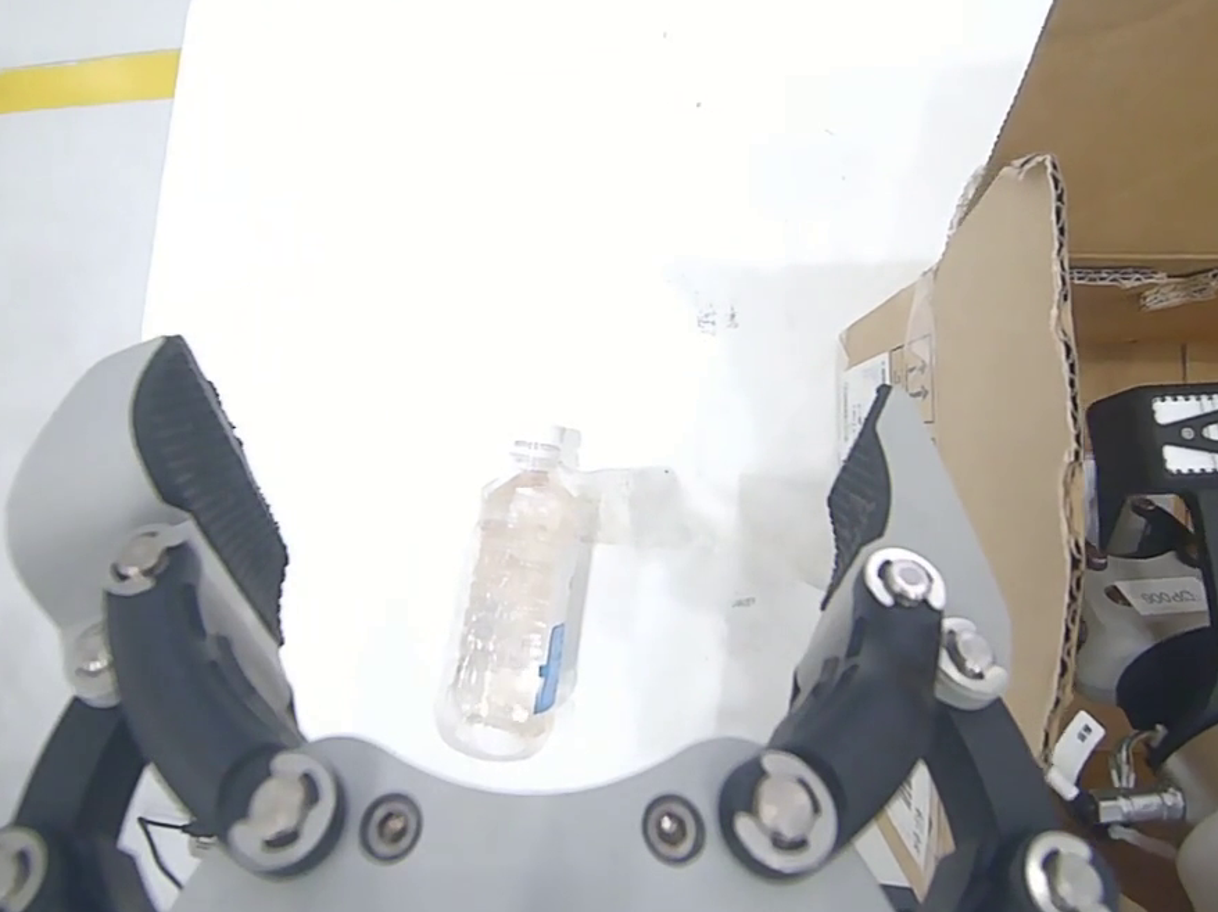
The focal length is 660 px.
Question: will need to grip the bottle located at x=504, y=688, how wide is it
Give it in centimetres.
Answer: 6.6 cm.

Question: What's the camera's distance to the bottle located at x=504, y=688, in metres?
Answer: 0.384 m.

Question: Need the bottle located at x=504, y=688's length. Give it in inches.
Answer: 8.1 in.

